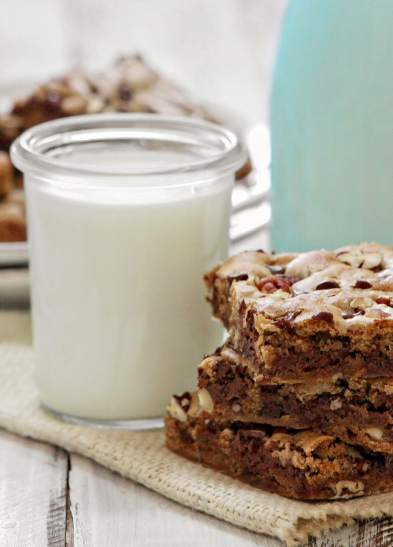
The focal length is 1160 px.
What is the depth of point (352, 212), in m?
0.378
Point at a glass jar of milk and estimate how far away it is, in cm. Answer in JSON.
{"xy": [123, 258], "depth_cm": 32.9}
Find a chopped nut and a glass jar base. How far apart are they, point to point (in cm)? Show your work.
Chopped nut: at (361, 259), depth: about 32.8 cm
Glass jar base: at (110, 423), depth: about 34.4 cm
Offset in the image plane: about 8.7 cm
Depth offset = 34.4 - 32.8 = 1.6 cm
Straight-line distance = sqrt(offset in the image plane^2 + depth offset^2) = sqrt(8.7^2 + 1.6^2) = 8.8 cm
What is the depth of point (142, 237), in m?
0.328
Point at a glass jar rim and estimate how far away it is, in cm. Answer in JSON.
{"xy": [127, 131], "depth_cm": 37.0}
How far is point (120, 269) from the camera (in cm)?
33.0
